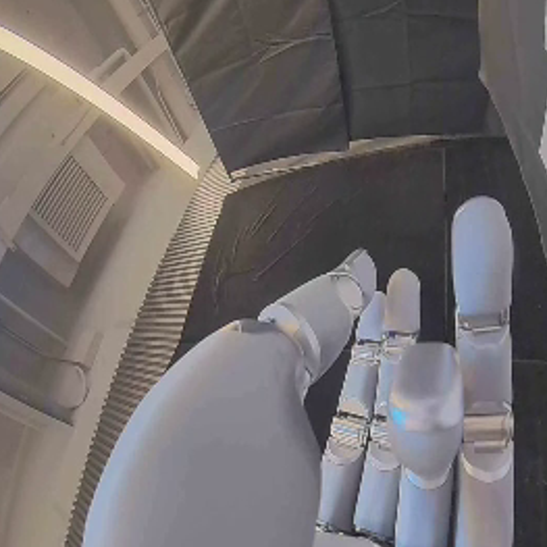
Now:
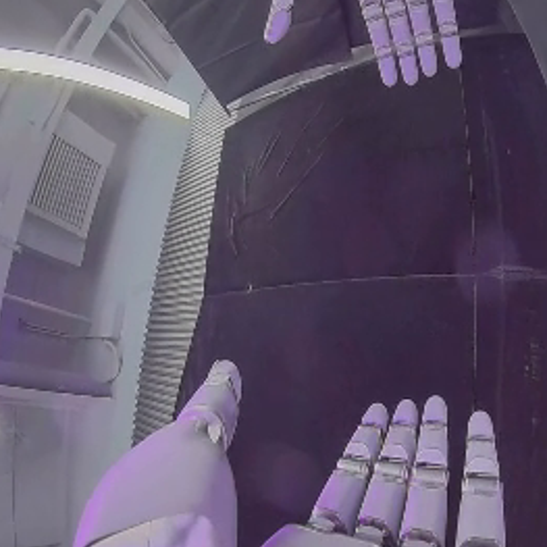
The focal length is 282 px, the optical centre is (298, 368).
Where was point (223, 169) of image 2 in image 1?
[218, 230]
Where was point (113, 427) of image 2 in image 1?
[67, 455]
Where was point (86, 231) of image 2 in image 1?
[81, 256]
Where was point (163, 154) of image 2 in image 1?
[166, 206]
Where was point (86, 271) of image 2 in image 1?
[72, 295]
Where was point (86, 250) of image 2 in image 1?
[77, 274]
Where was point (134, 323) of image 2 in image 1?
[107, 357]
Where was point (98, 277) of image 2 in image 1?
[83, 305]
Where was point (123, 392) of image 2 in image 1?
[84, 422]
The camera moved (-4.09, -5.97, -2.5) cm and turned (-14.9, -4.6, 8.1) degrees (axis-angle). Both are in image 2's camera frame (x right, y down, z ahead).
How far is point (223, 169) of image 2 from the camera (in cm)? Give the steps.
Same point in image 1: (218, 230)
Lens distortion: too large to triangulate
Depth ≈ 116.8 cm
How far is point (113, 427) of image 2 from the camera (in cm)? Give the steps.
Same point in image 1: (67, 455)
Lens distortion: too large to triangulate
Depth ≈ 133.4 cm
